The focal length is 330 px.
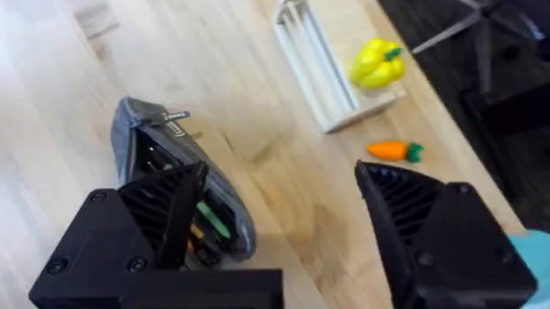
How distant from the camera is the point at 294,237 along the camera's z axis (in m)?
0.429

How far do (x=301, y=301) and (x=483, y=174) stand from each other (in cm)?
33.6

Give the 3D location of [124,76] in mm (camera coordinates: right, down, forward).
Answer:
(-198, -103, 435)

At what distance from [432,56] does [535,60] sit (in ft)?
2.140

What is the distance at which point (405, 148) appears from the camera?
0.458 m

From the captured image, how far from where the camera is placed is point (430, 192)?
142 mm

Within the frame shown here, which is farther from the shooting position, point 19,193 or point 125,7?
point 125,7

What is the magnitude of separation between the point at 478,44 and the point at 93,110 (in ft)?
5.546

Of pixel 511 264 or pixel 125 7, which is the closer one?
pixel 511 264

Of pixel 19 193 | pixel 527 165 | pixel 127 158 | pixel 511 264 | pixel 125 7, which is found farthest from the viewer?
pixel 527 165

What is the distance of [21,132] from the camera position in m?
0.402

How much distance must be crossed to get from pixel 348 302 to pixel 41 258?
1.224ft

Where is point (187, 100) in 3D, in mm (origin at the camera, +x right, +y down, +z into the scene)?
(-117, -72, 442)

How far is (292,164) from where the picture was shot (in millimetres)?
448

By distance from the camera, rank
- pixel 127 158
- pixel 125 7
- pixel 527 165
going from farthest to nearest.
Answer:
pixel 527 165
pixel 125 7
pixel 127 158

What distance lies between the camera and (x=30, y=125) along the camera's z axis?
405 millimetres

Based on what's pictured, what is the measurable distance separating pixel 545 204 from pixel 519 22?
2.854 feet

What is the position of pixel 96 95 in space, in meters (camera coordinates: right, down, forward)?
(-0.230, -0.076, 0.424)

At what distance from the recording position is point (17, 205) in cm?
38.7

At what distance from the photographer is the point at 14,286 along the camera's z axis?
371mm

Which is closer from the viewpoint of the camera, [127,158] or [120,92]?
[127,158]

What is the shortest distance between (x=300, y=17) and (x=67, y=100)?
0.326 m

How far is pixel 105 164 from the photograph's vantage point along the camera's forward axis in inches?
16.16
